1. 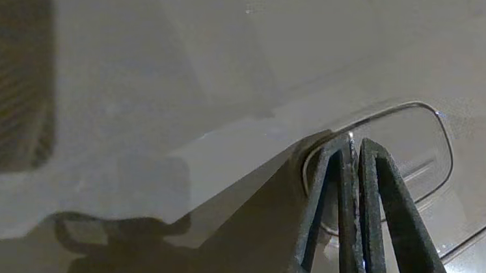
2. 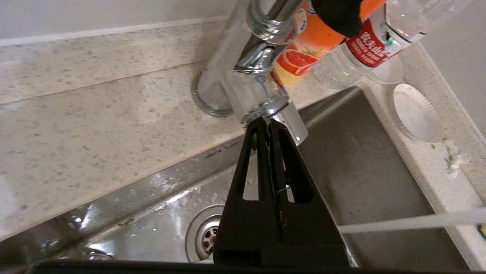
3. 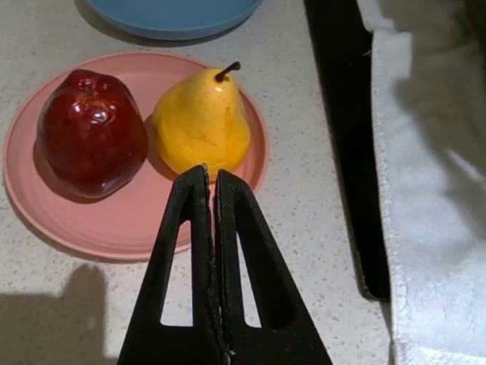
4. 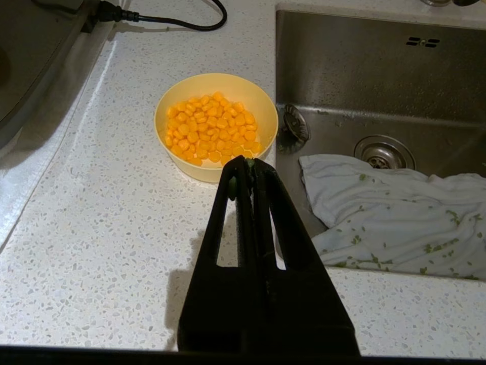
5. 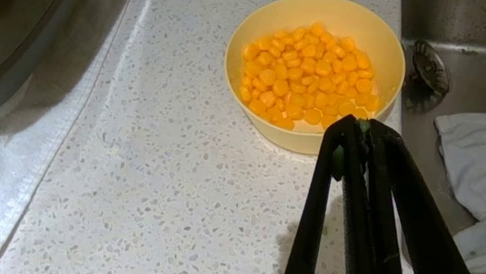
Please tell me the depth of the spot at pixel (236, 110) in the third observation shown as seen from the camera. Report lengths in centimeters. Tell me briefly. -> Roughly 29.0cm from the viewpoint.
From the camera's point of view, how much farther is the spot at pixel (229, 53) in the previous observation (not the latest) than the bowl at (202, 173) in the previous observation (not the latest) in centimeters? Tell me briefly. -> About 11.5cm.
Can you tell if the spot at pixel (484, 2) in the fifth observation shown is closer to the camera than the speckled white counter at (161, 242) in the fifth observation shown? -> no
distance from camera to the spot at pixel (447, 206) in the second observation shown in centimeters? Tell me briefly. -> Approximately 36.0cm.
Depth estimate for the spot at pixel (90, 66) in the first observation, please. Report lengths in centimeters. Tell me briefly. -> Estimated at 14.0cm.
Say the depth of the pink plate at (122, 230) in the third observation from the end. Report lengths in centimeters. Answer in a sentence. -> That's 29.2cm.
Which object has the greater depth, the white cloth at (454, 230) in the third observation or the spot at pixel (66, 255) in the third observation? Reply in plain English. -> The white cloth at (454, 230) in the third observation, I'd say.
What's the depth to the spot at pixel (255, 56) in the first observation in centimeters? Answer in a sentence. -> It's about 15.2cm away.
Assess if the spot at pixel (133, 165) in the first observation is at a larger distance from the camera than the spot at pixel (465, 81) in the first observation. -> no
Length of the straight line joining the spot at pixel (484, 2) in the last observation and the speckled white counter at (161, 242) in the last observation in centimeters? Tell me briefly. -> About 47.9cm.
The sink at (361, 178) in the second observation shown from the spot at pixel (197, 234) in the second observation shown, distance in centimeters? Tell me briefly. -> Close to 30.6cm.
